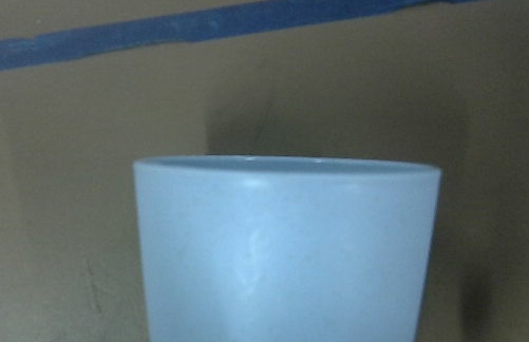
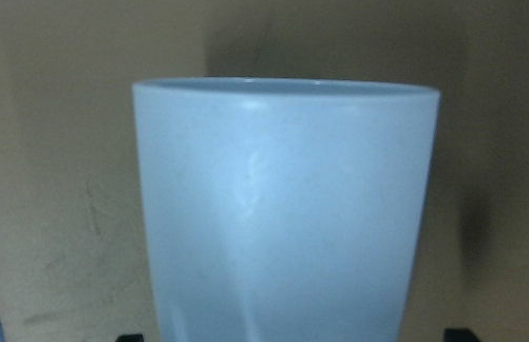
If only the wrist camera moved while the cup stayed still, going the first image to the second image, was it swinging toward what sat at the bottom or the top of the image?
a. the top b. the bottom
b. the bottom
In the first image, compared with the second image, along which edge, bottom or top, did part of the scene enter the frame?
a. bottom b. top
b. top
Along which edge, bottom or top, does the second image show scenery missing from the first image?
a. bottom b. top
a. bottom
